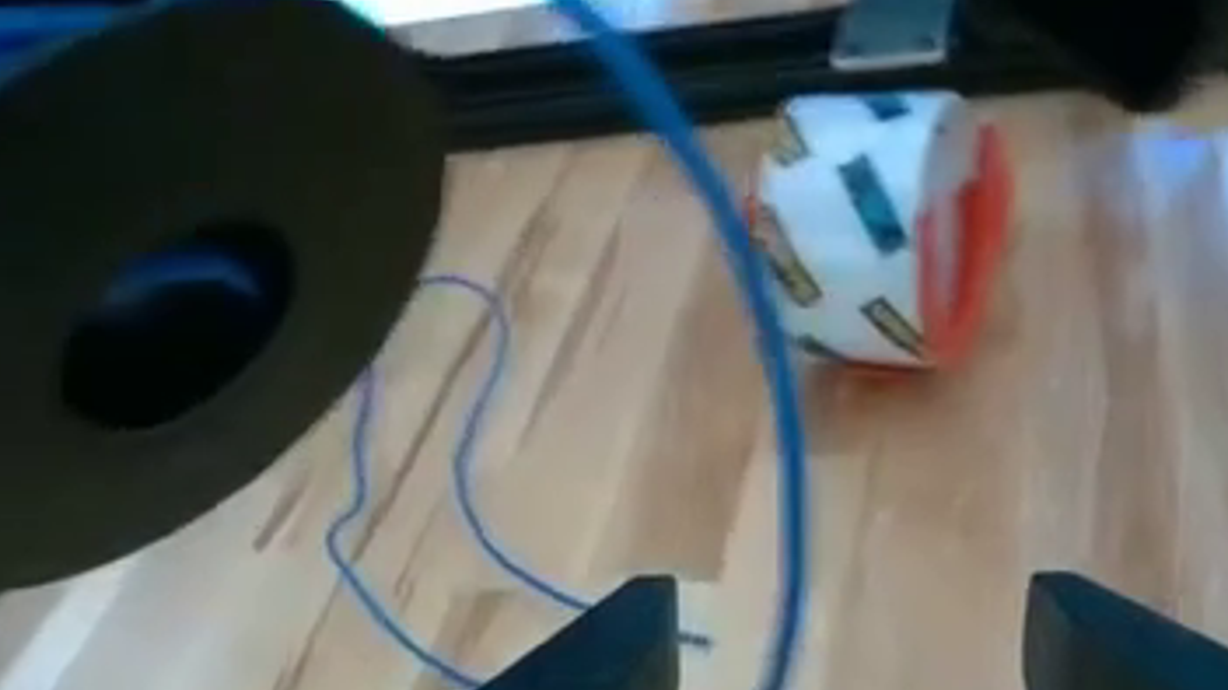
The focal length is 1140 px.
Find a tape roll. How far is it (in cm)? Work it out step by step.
Pixel: (879, 194)
Opposite edges: (879, 96), (879, 366)
Apparent span = 366 - 96 = 270 px
Real span ≈ 8.0 cm
Depth = focal length · real span / apparent span = 1140 · 8.0 / 270 = 33.8 cm
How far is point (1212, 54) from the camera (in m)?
0.119
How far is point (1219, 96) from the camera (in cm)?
46.9
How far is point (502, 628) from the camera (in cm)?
34.5
